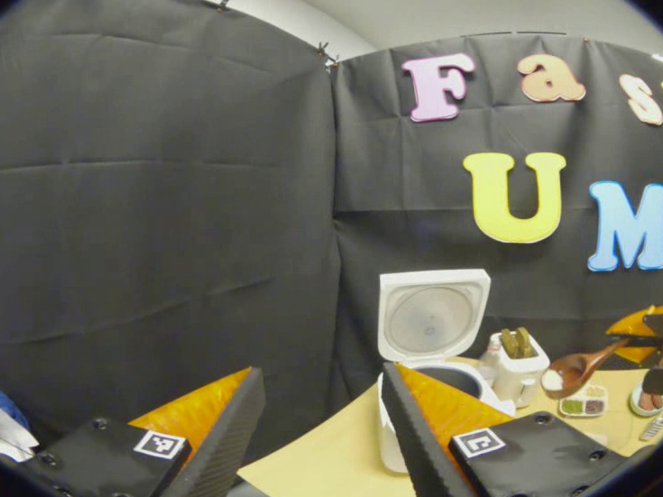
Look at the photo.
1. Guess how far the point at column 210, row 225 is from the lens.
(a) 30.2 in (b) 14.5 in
a
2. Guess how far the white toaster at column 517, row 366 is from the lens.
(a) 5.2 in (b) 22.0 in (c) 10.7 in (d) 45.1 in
b
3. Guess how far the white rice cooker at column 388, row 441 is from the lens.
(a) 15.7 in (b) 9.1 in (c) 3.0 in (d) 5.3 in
a
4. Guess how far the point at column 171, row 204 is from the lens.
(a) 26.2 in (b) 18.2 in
a
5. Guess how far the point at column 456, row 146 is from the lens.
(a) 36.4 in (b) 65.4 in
a
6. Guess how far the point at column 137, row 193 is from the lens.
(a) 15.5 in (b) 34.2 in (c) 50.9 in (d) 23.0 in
d
